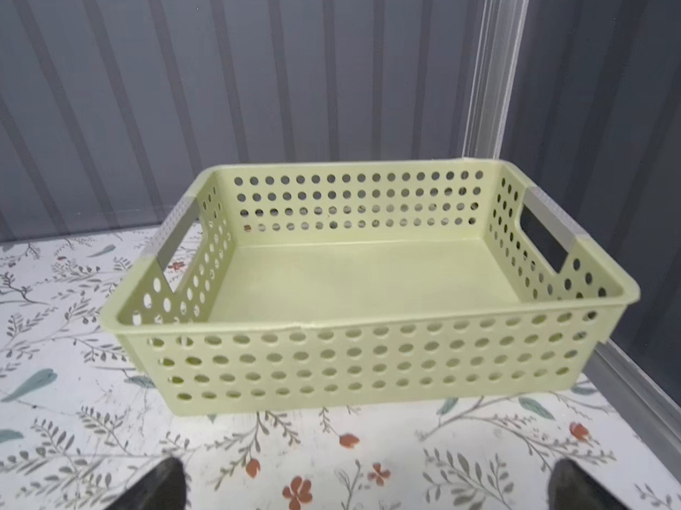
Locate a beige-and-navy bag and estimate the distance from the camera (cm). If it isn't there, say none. none
